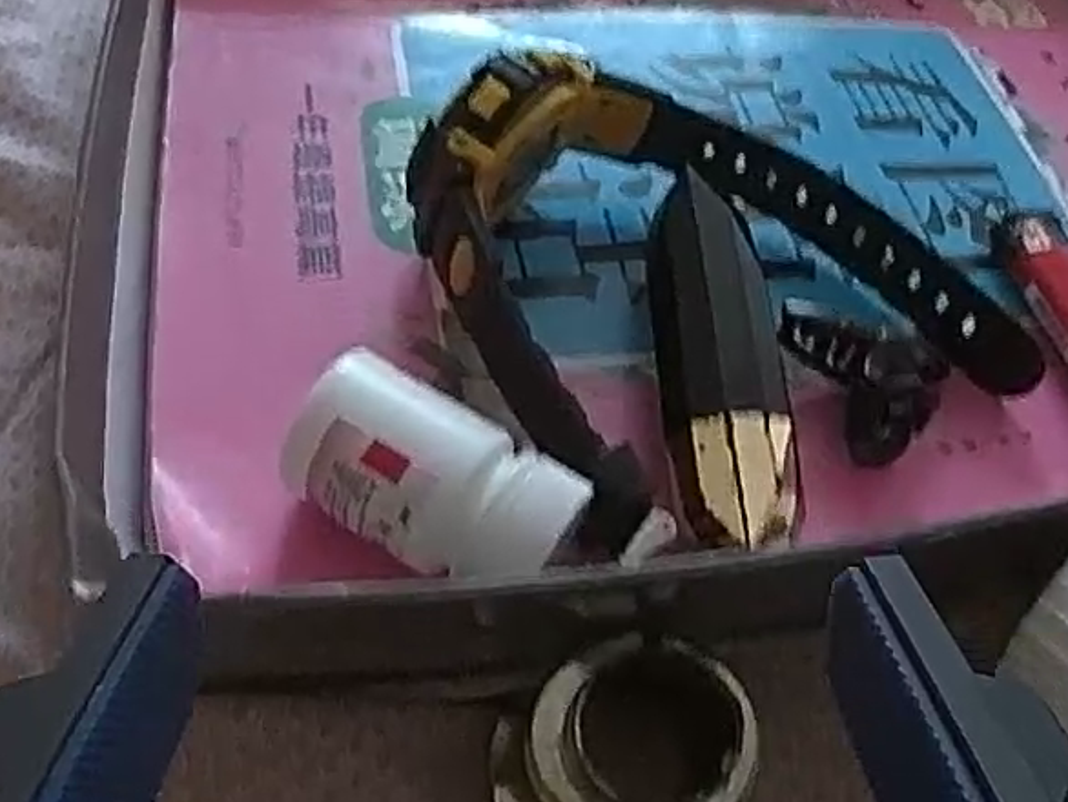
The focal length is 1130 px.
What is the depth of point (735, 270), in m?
0.21
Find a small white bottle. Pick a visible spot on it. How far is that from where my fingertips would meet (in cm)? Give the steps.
Where the fingertips would meet: at (522, 572), depth ≈ 13.1 cm
Small white bottle: at (427, 471), depth ≈ 17.1 cm
Forward = object depth - fingertip depth = 17.1 - 13.1 = 4.0 cm
Right of the fingertips ≈ -1.5 cm
Down from the fingertips ≈ -0.5 cm
Total distance = √(forward² + right² + down²) = √(4.0² + (-1.5)² + (-0.5)²) = 4.3 cm
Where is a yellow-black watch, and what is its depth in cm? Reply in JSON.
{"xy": [527, 143], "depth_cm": 21.5}
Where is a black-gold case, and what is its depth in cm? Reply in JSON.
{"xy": [728, 416], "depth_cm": 19.0}
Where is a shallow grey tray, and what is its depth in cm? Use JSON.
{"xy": [126, 161], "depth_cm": 22.1}
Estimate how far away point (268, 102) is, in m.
0.26
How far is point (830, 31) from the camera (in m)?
0.31
